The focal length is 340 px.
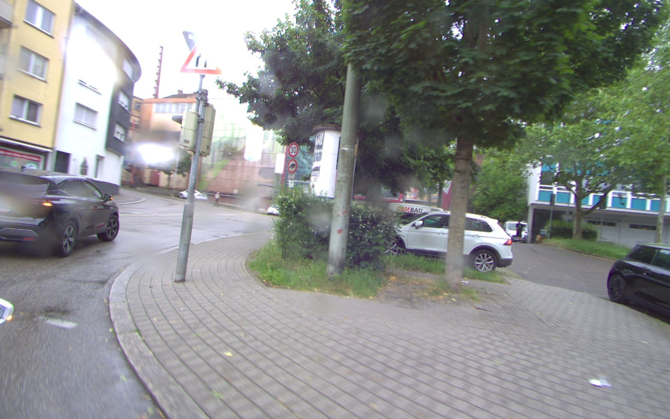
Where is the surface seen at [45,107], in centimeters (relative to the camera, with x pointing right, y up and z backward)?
(-1951, 719, -2308)

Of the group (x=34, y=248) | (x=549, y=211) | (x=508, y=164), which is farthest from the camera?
(x=549, y=211)

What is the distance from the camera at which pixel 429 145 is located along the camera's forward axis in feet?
21.3

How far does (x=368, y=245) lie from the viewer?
23.3 feet

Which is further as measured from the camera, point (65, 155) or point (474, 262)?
point (65, 155)

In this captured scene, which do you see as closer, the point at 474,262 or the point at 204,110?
the point at 204,110

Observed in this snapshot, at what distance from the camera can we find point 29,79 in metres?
22.0

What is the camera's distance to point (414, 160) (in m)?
11.1

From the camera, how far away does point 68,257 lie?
698cm

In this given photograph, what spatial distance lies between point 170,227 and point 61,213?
8694 millimetres

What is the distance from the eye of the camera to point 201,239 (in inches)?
486

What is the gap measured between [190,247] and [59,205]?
2.80m

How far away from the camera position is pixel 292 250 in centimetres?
736

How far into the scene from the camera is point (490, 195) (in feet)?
134

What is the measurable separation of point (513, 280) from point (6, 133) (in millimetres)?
28313

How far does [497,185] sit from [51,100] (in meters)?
41.1

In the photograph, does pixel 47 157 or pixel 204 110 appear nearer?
pixel 204 110

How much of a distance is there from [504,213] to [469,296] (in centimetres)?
3736

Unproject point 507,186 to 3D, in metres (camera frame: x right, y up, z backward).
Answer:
(19.64, 3.61, -39.45)

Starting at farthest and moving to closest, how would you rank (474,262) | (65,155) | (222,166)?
1. (222,166)
2. (65,155)
3. (474,262)

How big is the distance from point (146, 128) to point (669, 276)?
75.0 metres

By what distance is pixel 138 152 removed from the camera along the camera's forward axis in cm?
6605

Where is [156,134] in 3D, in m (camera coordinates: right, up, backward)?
(-33.91, 15.32, -65.01)
